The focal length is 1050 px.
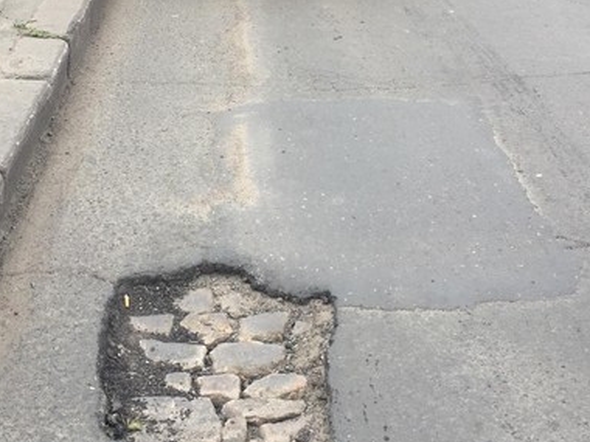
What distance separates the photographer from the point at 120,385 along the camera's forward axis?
113 inches

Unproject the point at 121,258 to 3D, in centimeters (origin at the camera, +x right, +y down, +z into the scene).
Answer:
(-58, 13, 350)

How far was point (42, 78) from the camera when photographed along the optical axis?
15.0 feet

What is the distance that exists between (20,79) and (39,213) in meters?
0.97

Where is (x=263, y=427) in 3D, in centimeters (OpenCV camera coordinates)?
(-8, 53, 274)

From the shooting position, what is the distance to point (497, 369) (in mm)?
2986

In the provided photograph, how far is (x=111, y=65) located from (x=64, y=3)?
0.57m

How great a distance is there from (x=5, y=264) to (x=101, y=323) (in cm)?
52

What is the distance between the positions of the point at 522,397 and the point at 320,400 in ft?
1.73

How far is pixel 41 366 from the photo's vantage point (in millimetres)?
2918

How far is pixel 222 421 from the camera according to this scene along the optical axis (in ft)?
9.05

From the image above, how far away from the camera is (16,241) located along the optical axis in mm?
3603

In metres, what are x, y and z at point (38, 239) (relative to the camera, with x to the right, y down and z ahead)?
(-0.90, 0.07, 3.62)

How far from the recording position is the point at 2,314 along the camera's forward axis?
316cm

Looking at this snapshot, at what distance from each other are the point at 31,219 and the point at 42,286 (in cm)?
51

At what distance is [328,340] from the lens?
310cm

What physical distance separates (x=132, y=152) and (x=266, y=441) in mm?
1946

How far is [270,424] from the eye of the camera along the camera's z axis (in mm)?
2756
